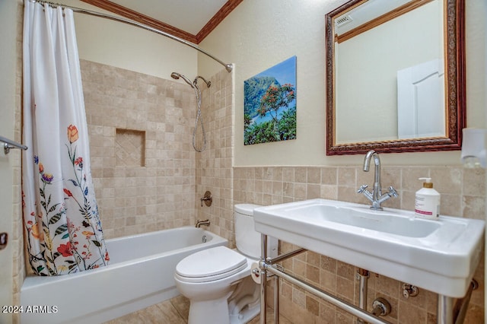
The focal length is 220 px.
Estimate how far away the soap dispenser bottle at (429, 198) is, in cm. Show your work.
Edges: (428, 177), (426, 218)
Real size ≈ 15.4 cm
Size in pixels = √((428 − 426)² + (218 − 177)²) = 41 px
Depth = focal length × real size / size in pixels = 220 × 15.4 / 41 = 82.6 cm
